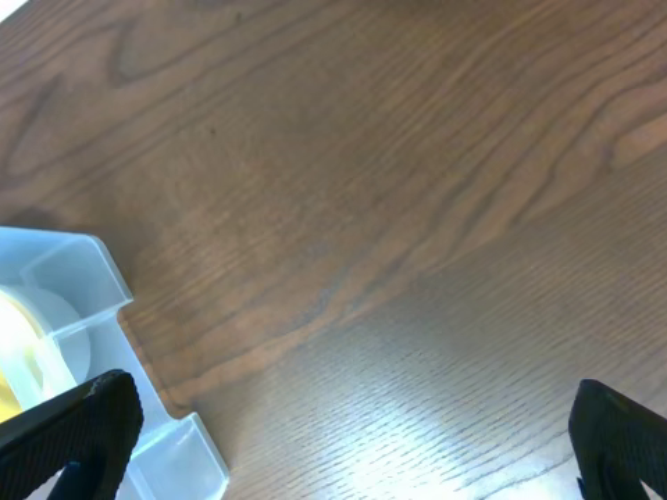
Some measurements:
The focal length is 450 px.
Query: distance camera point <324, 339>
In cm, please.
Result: 34.1
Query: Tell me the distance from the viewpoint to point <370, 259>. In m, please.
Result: 0.330
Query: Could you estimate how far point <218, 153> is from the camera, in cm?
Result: 34.5
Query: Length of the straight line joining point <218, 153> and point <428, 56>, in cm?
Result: 16.9
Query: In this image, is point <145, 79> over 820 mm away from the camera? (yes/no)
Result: no
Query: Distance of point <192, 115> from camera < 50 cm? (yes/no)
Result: yes
